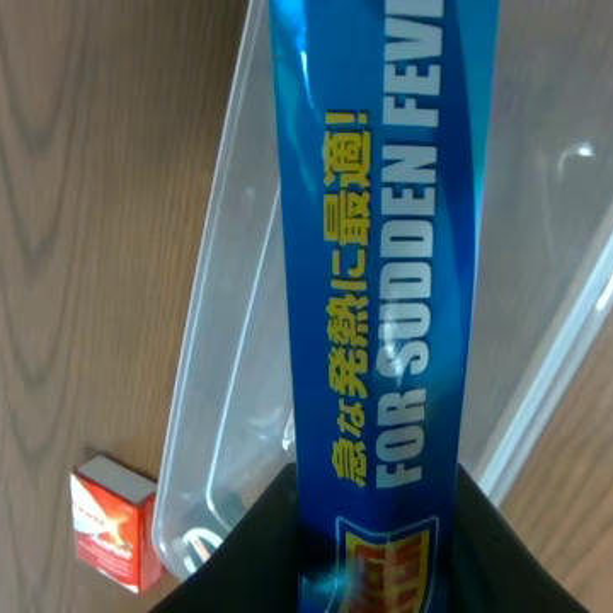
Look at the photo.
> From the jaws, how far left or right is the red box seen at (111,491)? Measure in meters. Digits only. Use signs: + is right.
-0.192
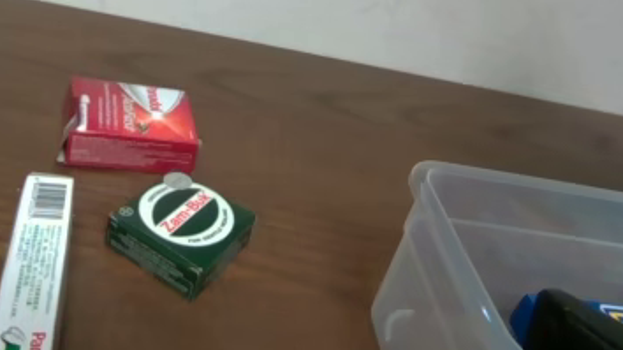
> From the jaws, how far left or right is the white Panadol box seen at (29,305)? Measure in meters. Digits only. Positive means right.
-0.084
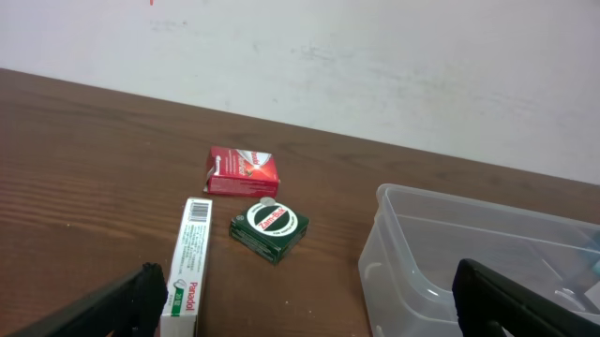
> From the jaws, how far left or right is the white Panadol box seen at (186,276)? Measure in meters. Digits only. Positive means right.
-0.084
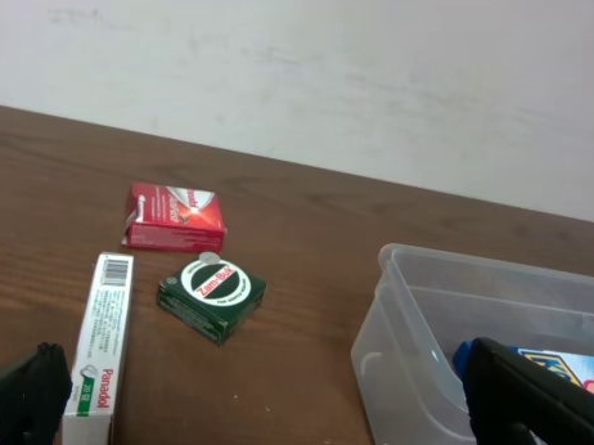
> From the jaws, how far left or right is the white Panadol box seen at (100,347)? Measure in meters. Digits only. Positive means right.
-0.084
